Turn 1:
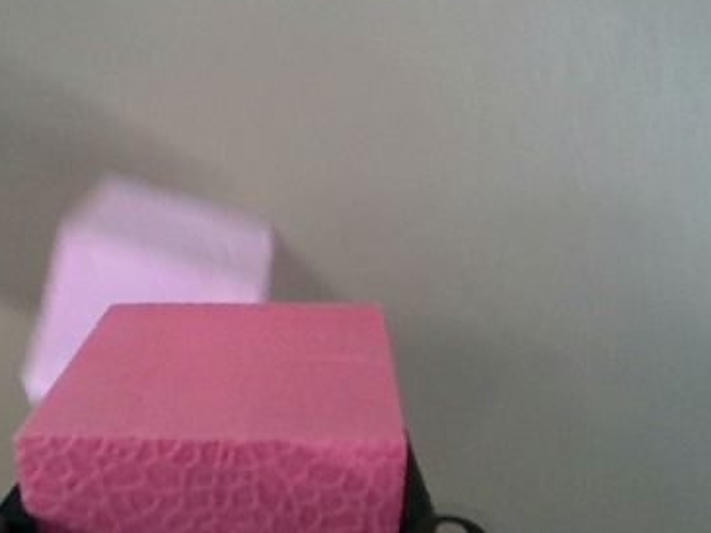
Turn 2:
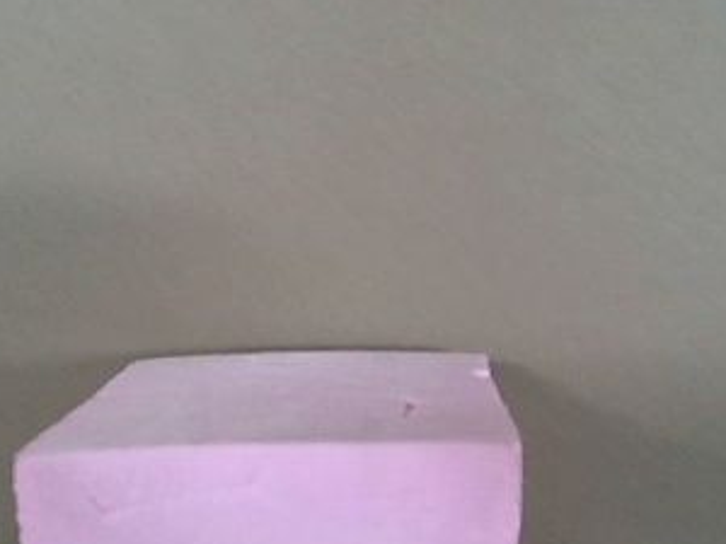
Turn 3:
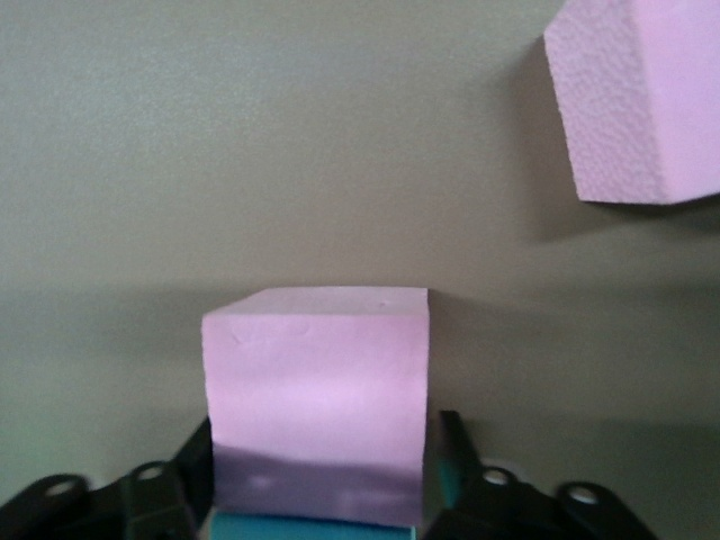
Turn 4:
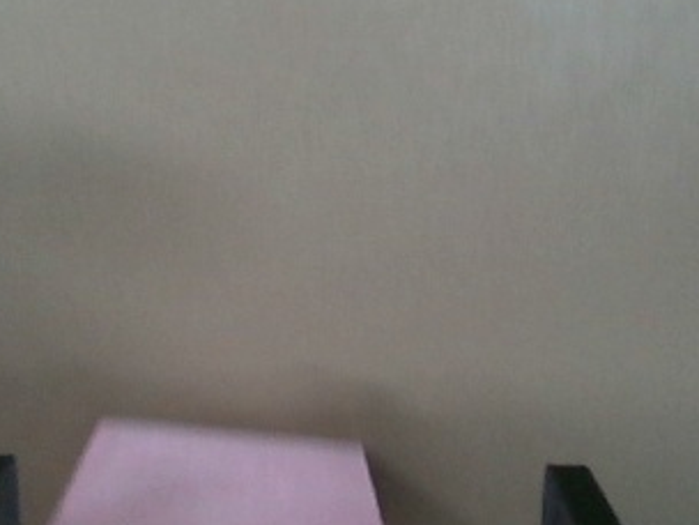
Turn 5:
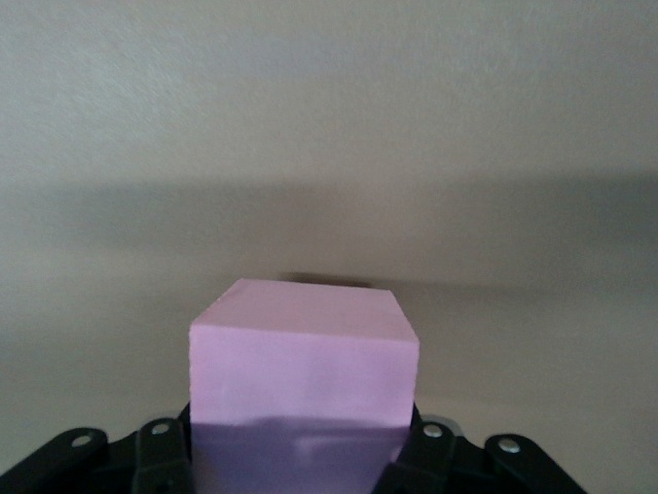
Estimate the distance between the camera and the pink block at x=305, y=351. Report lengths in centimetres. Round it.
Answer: ~10 cm
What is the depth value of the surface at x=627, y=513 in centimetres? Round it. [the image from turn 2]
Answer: ~18 cm
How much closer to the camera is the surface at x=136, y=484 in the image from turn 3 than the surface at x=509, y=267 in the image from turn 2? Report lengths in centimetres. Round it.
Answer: 7 cm
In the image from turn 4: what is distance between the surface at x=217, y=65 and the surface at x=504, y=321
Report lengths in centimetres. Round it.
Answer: ~9 cm
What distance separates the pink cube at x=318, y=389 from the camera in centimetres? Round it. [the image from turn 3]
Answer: ~12 cm
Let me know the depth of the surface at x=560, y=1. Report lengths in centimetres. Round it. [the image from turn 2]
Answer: ~17 cm
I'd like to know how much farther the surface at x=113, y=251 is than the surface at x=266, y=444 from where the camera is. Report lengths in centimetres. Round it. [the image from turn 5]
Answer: ~8 cm
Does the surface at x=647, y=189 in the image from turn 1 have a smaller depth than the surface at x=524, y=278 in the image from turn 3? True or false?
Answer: false
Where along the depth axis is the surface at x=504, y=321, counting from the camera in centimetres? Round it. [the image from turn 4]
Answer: ~22 cm
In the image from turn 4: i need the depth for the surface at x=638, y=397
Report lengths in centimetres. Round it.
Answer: ~22 cm
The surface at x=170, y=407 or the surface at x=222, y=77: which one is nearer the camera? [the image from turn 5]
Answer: the surface at x=222, y=77
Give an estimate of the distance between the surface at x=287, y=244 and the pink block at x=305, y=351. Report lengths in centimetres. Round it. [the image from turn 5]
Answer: ~8 cm
